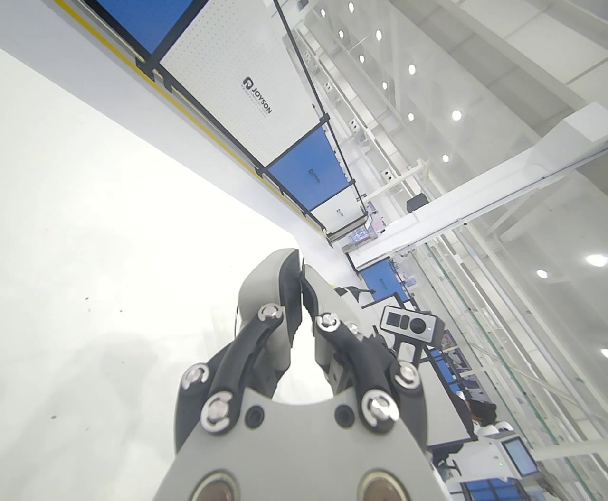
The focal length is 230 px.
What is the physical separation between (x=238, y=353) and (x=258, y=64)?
2.20 m

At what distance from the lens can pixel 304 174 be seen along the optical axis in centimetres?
263.5

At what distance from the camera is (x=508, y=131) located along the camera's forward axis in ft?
9.60

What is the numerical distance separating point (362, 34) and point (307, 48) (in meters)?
1.41

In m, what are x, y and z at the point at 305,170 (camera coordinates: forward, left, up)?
(2.578, -0.063, 1.146)

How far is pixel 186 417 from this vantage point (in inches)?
2.59

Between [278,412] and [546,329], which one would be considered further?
[546,329]

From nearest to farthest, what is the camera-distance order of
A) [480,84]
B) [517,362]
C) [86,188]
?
[86,188] → [480,84] → [517,362]

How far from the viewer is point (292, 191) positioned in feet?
9.32

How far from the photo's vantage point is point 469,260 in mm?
4761

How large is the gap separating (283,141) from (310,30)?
512.8cm

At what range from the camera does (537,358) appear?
3.94 meters

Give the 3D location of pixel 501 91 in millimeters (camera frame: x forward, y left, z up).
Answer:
(2771, -2691, 2332)

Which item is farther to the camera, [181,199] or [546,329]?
[546,329]

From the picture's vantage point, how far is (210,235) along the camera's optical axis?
0.39 metres

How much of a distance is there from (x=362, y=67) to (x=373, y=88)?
49.2 cm

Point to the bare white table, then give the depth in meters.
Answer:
(95, 213), 0.237 meters

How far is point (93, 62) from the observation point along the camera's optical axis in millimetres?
1133
